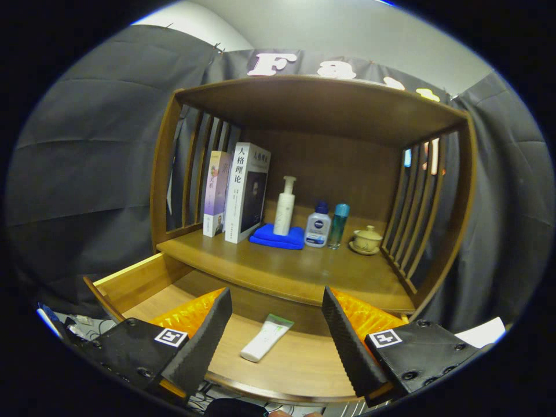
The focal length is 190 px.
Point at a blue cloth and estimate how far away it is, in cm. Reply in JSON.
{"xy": [263, 236], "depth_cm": 45.4}
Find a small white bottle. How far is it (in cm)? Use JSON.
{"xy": [317, 223], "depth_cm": 46.8}
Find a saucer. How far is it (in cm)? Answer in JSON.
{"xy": [364, 252], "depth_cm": 46.0}
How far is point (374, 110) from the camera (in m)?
0.274
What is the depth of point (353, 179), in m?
0.527
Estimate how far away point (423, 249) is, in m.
0.296
